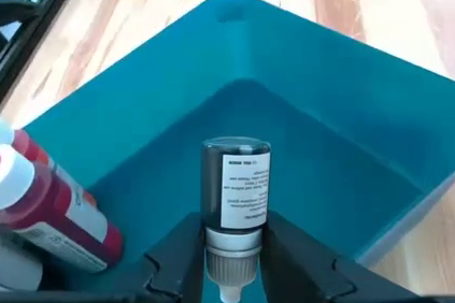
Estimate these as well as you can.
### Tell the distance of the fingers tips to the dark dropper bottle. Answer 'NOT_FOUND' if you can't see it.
0.9 inches

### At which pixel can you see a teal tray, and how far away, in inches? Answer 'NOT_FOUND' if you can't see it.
415,132, 6.9 inches

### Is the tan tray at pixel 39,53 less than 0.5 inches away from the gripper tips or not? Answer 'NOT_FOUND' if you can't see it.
NOT_FOUND

